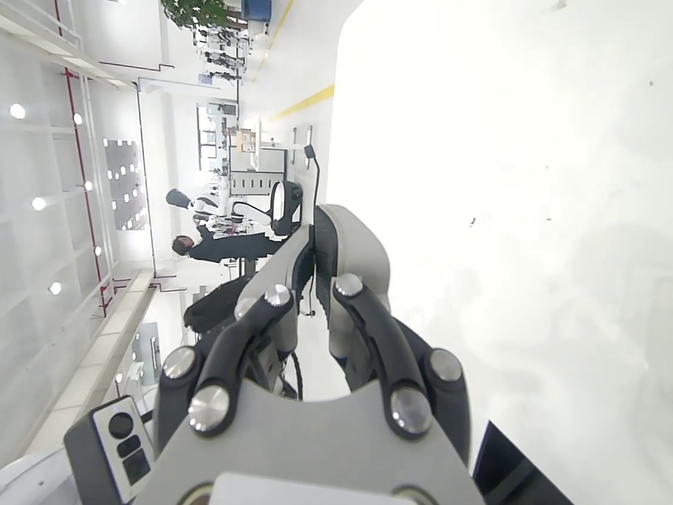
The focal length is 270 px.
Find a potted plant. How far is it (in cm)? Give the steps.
Pixel: (191, 9)
Edge pixels: (164, 8), (230, 11)
Size in pixels = sqrt((230 - 164)^2 + (11 - 8)^2) = 66 px
Real size ≈ 104.4 cm
Distance = focal length * real size / size in pixels = 270 * 104.4 / 66 = 427.1 cm
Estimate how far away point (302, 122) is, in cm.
317.7
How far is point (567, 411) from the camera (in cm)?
22.8
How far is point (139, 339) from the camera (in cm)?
597.0
